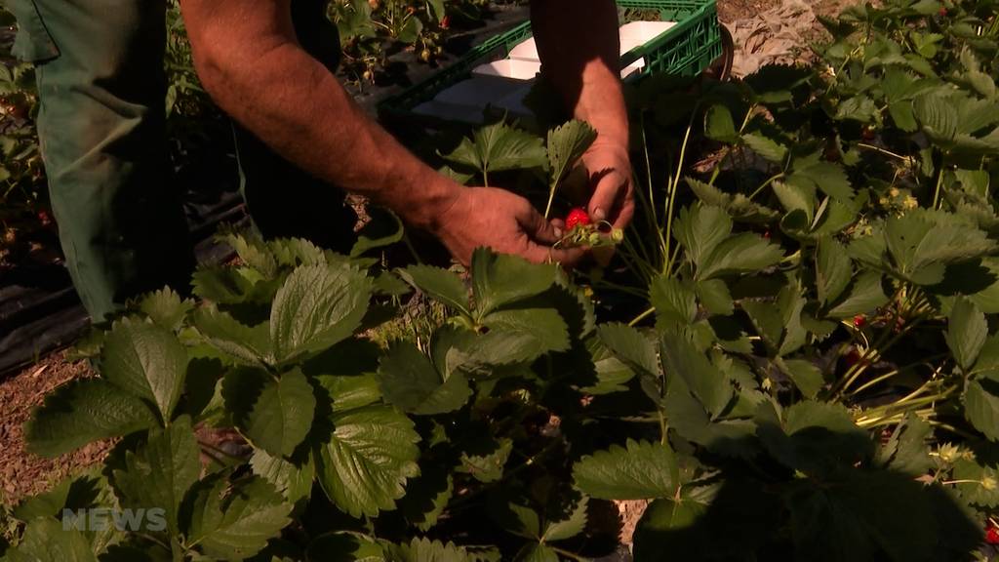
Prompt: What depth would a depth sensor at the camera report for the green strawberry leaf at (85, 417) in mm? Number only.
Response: 876

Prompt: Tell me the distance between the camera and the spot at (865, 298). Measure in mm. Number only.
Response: 1078

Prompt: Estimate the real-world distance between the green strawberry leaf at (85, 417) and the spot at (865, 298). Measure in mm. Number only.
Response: 621

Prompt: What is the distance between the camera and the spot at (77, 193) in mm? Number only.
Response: 1191

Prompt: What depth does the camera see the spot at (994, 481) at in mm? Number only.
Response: 1015

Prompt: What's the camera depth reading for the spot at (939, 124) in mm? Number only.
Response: 1237

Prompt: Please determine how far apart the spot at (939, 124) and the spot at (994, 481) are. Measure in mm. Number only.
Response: 379

